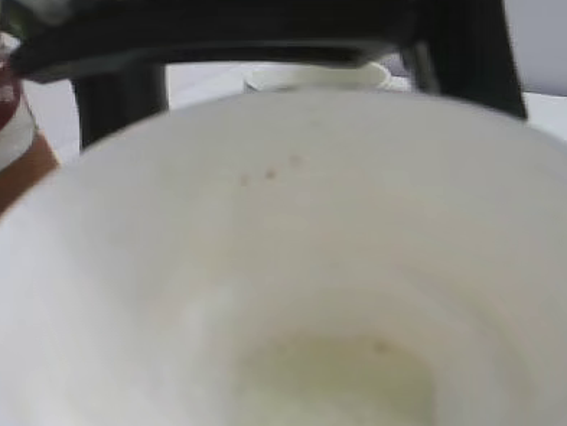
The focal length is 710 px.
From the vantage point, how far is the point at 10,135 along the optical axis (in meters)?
0.250

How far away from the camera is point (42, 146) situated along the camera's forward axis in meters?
0.264

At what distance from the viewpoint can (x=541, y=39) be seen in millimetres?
660

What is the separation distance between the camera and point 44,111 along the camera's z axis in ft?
1.716

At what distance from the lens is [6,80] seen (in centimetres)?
24.5

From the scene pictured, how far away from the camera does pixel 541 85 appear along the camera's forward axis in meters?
0.673

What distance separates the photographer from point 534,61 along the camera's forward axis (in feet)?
2.203

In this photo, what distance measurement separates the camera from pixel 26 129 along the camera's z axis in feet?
0.842
